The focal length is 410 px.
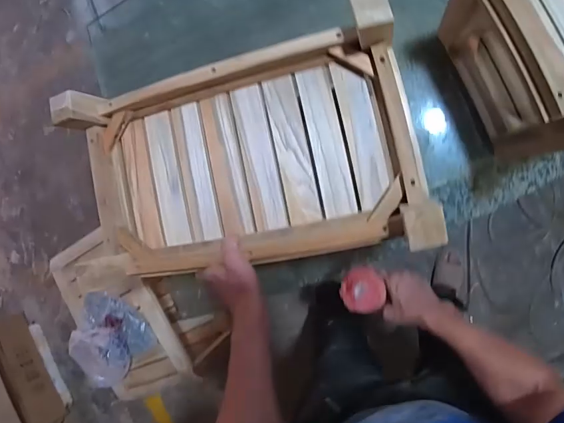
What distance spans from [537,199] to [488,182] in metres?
0.526

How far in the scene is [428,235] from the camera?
431mm

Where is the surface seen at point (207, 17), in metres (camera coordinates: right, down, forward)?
(-0.178, -0.473, 0.911)

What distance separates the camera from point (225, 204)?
600 millimetres

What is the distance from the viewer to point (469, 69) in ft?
2.493

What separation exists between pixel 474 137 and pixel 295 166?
18.33 inches

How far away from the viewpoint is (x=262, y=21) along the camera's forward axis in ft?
2.898

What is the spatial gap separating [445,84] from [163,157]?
60.6cm

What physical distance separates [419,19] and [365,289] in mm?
602

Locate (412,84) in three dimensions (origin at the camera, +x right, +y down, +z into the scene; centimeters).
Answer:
(29.4, -27.1, 84.1)

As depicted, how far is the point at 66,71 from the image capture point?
5.005ft

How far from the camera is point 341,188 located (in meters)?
0.562

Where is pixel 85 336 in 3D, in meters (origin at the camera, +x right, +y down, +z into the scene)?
(-0.492, 0.339, 0.936)

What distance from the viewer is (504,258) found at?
1.188 meters

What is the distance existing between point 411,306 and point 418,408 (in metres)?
0.188

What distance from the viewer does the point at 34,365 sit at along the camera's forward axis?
5.043 ft

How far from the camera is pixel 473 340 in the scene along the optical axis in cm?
49.3
